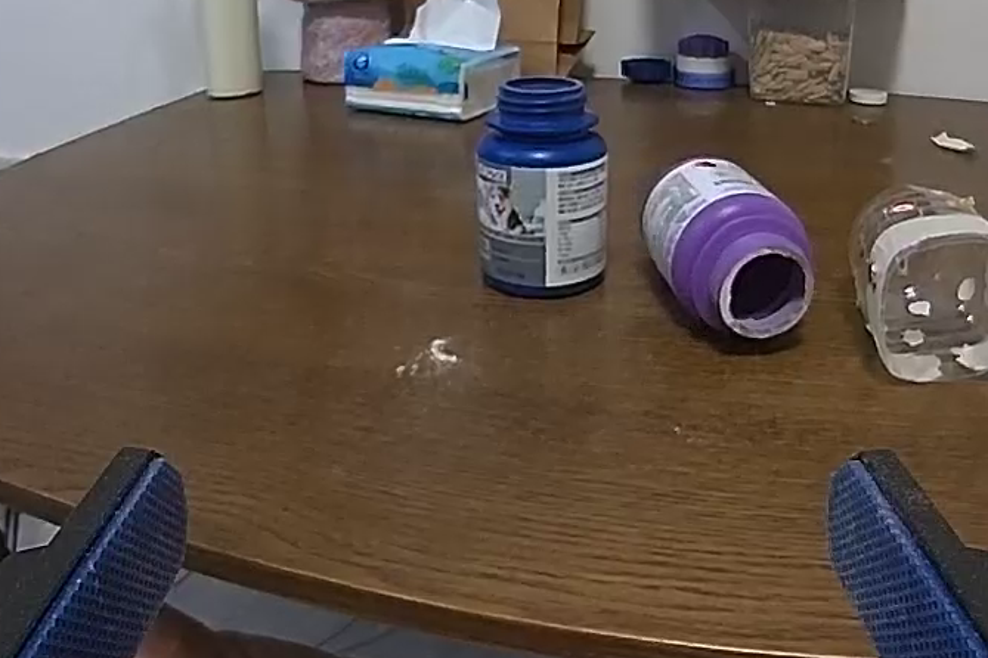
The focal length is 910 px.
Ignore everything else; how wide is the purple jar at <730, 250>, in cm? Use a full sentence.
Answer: The span of the purple jar at <730, 250> from edge to edge is 6 cm.
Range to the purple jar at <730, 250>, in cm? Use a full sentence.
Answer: From where the picture was taken, the purple jar at <730, 250> is about 36 cm away.
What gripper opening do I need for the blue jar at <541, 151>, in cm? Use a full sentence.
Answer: The physical width of the blue jar at <541, 151> comes out to 6 cm.
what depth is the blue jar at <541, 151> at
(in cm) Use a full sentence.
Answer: Relative to the camera, the blue jar at <541, 151> sits at a depth of 41 cm.
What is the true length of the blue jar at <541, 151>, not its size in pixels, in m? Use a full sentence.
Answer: Measured along its longest side, the blue jar at <541, 151> is about 0.10 m.
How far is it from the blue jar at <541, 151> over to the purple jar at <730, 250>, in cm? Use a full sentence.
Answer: The 3D distance between the blue jar at <541, 151> and the purple jar at <730, 250> comes to 10 cm.
